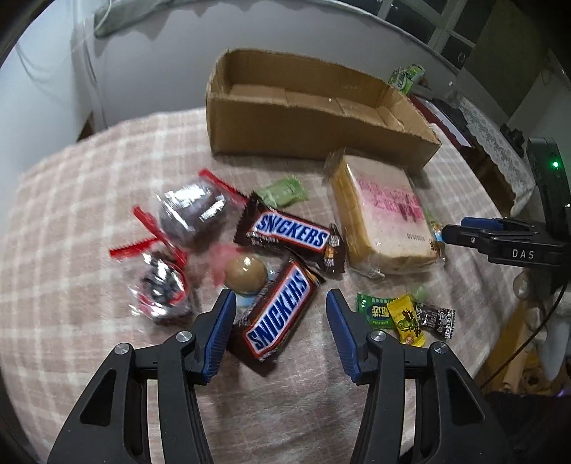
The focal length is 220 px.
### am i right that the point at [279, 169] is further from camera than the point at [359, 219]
Yes.

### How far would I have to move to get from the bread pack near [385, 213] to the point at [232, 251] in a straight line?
11.7 centimetres.

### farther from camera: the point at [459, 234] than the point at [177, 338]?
Yes.

